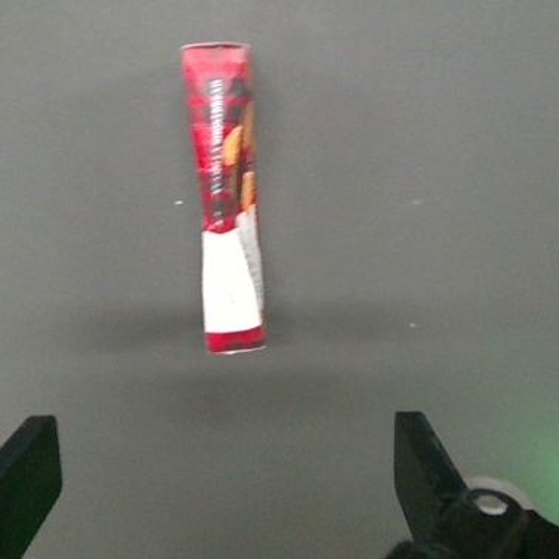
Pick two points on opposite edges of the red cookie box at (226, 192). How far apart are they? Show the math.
Actual size ~ 21.1 cm
Opposite edges: (214, 43), (240, 351)
Size in pixels = sqrt((240 - 214)**2 + (351 - 43)**2) = 309 px
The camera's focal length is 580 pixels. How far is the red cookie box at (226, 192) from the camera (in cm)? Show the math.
Distance = focal length * actual size / size in pixels = 580 * 21.1 / 309 = 39.6 cm
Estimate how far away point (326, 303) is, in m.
0.517
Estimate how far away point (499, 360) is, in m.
0.538
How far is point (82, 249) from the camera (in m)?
0.491
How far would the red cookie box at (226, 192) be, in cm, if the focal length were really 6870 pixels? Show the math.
Distance = focal length * actual size / size in pixels = 6870 * 21.1 / 309 = 469.1 cm
